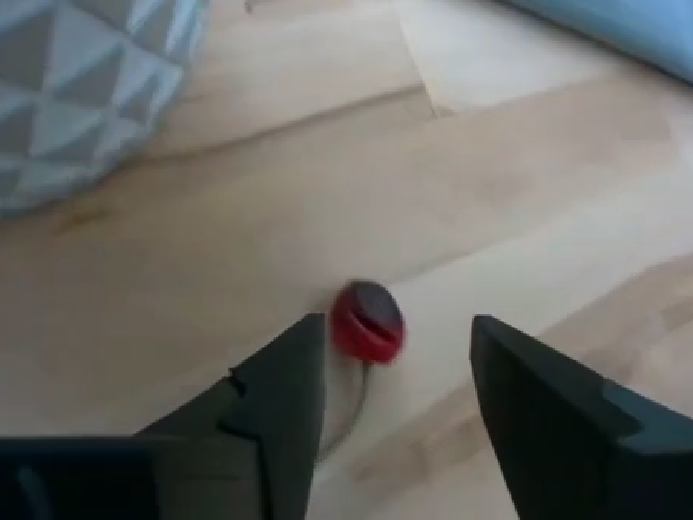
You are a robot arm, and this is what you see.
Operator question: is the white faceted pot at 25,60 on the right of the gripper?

no

